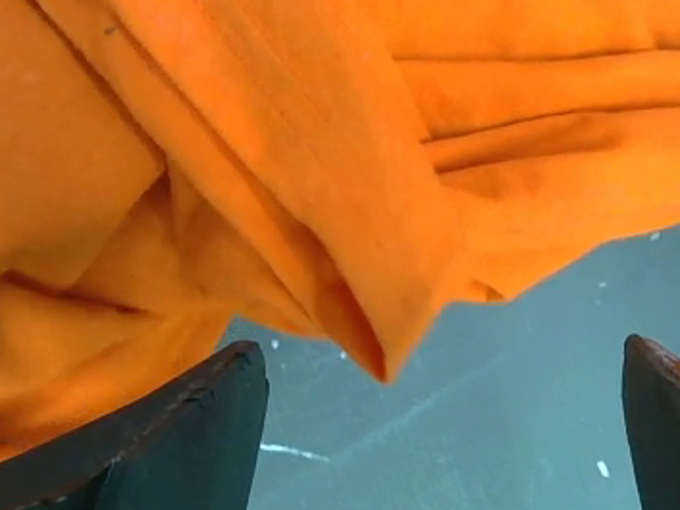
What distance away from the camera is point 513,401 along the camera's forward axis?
0.251 meters

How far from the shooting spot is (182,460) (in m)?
0.107

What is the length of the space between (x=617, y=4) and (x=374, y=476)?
16.6 cm

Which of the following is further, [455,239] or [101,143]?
[455,239]

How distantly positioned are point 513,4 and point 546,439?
148mm

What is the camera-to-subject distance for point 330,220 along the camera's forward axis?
157mm

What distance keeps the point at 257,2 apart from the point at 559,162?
97mm

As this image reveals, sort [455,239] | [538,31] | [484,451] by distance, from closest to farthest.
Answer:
1. [455,239]
2. [538,31]
3. [484,451]

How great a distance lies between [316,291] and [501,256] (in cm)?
7.4

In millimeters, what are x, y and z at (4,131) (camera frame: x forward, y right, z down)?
(143, -60, -22)

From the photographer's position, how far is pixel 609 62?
228 mm

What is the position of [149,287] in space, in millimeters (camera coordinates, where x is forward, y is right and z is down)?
(174, -42, 7)

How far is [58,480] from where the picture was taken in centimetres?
8.5

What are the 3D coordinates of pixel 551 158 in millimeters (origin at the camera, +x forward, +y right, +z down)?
(206, 60, -27)

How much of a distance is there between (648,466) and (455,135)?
0.388ft

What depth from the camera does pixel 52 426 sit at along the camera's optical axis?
179mm

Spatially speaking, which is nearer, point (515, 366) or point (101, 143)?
point (101, 143)

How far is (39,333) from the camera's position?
0.160m

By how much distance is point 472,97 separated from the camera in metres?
0.216

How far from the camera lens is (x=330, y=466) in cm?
22.5

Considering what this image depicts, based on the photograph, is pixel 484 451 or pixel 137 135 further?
pixel 484 451

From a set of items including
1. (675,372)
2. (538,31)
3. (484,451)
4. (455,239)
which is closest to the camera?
(675,372)

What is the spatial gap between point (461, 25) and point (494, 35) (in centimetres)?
1.1
